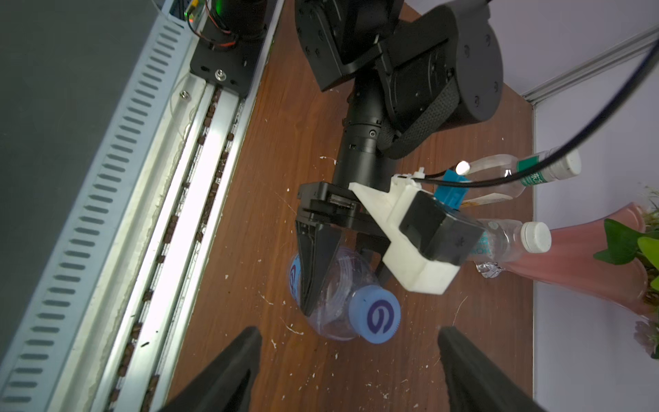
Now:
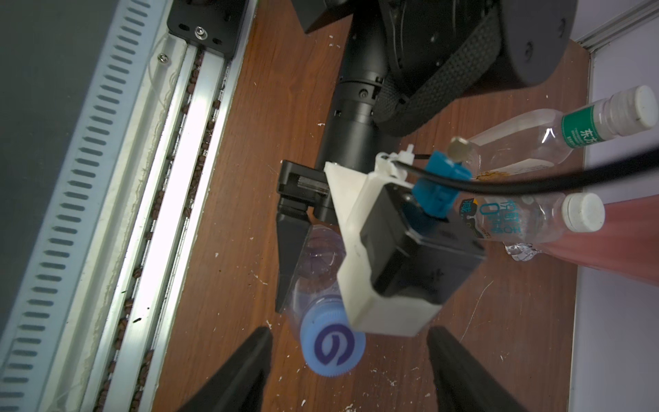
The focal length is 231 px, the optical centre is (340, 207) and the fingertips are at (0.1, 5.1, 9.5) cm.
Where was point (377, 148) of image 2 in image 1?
[382, 171]
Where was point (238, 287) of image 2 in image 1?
[246, 308]
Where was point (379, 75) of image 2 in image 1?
[379, 119]
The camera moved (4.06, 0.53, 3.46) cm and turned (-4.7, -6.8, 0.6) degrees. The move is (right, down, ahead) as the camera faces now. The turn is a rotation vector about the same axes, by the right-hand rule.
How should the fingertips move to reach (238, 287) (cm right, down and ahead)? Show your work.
Same point in image 1: (246, 308)
Lens distortion: small
With the camera's turn undone = (246, 308) rotated by (4.7, 6.8, -0.6) degrees = (280, 284)
Disparity in x = 280 - 238 = 42 px
Pixels from centre = 280 - 340 = -60 px
Depth = (focal length * move right - pixels from centre * move ahead) / disparity = (231 * 4.06 - (-60) * 3.46) / 42 = (937.86 - (-207.6)) / 42 = 1145.46 / 42 = 27.3 cm
Right of the camera: about -12.2 cm
Down from the camera: about 8.9 cm
Offset = (right, down, depth) - fingertips = (-12.2, 8.9, 27.3) - (0.1, 5.1, 9.5) = (-12.3, 3.8, 17.8) cm
If I closed now, would that point be between the fingertips? no
